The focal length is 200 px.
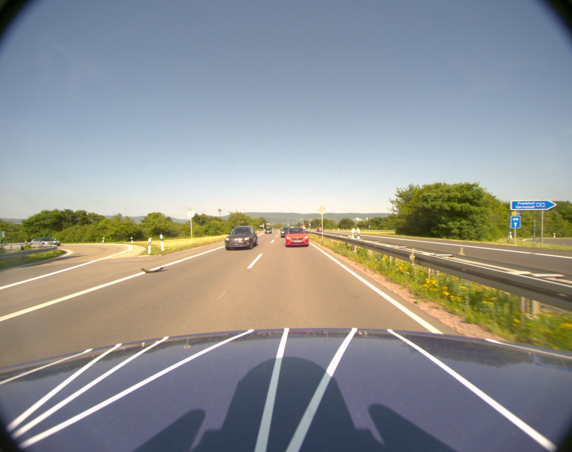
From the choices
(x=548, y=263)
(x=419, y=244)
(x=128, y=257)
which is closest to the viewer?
(x=548, y=263)

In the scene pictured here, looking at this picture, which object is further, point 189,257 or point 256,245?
point 256,245

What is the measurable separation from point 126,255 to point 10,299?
1039 cm

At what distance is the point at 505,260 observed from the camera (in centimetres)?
966

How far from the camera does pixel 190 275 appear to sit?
7275 millimetres

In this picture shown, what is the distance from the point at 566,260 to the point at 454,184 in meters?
23.5

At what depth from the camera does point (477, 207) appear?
2332 centimetres

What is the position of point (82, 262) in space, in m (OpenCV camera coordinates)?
(-12.85, 2.13, 12.62)

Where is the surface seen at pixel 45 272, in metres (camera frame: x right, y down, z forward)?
(-11.36, 2.08, 9.45)

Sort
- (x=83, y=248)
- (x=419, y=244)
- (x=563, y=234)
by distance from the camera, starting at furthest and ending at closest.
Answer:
1. (x=563, y=234)
2. (x=83, y=248)
3. (x=419, y=244)

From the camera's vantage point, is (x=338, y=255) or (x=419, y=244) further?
(x=419, y=244)

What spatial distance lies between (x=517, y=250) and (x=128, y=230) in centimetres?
6127

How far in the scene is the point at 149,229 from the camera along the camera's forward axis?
53.7m

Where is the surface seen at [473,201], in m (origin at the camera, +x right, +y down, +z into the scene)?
(21.89, -3.12, 23.62)

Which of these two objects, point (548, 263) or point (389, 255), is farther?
point (548, 263)

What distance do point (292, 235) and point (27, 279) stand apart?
45.0ft

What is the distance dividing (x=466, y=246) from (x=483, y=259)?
6.40 m

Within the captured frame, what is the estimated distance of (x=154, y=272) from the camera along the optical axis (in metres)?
7.95

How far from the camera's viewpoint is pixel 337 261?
9.05m

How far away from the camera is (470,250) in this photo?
510 inches

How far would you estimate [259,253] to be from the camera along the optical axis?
1253cm

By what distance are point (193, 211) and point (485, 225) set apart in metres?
32.6

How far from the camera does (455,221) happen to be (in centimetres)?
2276
